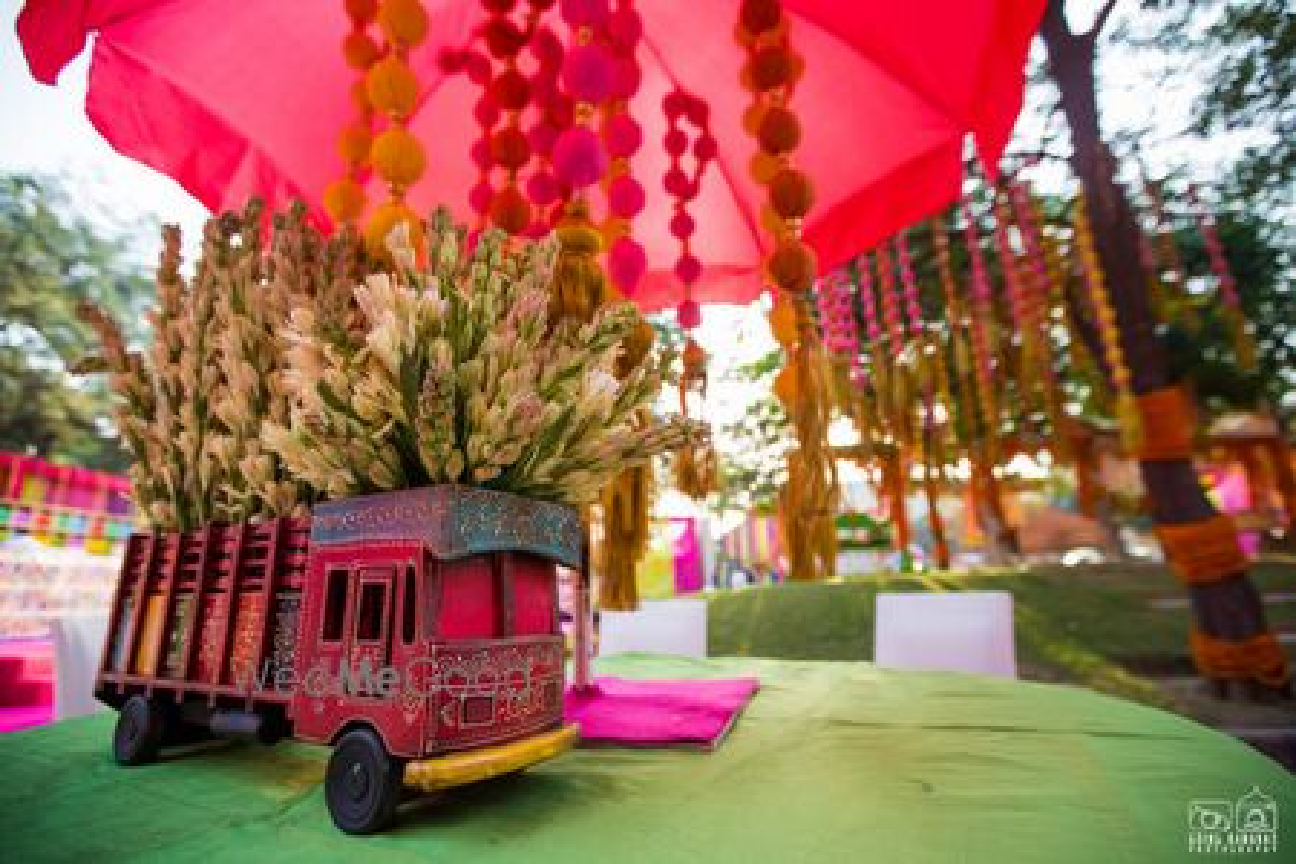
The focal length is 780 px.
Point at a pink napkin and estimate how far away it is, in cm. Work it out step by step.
Pixel: (660, 709)
Opposite edges: (568, 715), (750, 698)
Size in the image = sqrt((750 - 568)^2 + (715 - 698)^2) = 183 px
True size: about 16.6 cm
Depth = focal length * true size / size in the image = 780 * 16.6 / 183 = 70.8 cm
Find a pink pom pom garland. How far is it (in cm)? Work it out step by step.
Pixel: (686, 182)
Opposite edges: (681, 90), (686, 329)
Size in the image = sqrt((686 - 681)^2 + (329 - 90)^2) = 239 px
True size: about 28.3 cm
Depth = focal length * true size / size in the image = 780 * 28.3 / 239 = 92.4 cm
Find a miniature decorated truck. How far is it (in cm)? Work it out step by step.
Pixel: (355, 637)
Opposite edges: (108, 649), (557, 632)
Size in the image = sqrt((557 - 108)^2 + (649 - 632)^2) = 449 px
True size: about 29.2 cm
Depth = focal length * true size / size in the image = 780 * 29.2 / 449 = 50.7 cm
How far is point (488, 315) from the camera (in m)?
0.494
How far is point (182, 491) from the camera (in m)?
0.623
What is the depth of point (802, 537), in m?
0.721
